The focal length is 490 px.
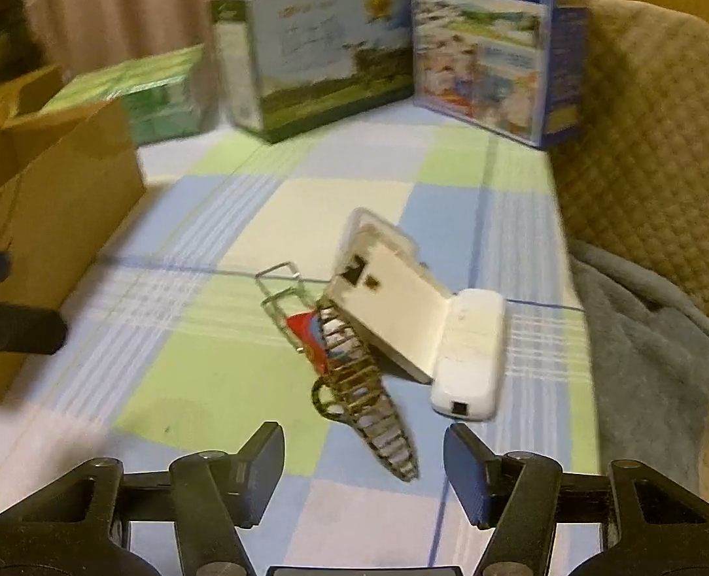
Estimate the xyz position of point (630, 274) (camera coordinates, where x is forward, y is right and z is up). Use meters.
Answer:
(0.686, 0.434, 0.026)

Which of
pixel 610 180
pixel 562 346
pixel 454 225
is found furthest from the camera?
pixel 610 180

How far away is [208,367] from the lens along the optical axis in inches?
13.43

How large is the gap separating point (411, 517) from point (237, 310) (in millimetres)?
218

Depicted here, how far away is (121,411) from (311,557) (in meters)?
0.173

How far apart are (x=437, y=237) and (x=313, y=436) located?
8.94 inches

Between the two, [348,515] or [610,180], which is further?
[610,180]

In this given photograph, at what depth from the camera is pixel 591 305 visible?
618 mm

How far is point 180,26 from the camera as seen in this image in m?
1.519

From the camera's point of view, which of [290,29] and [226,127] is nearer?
[290,29]

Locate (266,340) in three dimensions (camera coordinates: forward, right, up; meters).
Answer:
(0.357, -0.065, -0.038)

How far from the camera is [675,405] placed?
56.2 cm

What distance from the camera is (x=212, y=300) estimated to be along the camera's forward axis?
398 millimetres

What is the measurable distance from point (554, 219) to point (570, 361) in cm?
18.8

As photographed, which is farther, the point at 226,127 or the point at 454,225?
the point at 226,127

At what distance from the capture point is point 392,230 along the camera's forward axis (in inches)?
14.81

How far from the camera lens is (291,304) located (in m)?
0.387

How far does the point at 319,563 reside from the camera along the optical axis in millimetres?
225

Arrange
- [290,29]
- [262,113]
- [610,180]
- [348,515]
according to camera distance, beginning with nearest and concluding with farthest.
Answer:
1. [348,515]
2. [290,29]
3. [262,113]
4. [610,180]

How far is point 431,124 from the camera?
2.123 ft

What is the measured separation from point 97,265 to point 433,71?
50.8 centimetres

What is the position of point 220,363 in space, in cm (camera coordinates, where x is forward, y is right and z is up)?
(34.2, -9.7, -5.4)

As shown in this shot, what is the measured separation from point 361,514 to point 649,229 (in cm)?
67.5
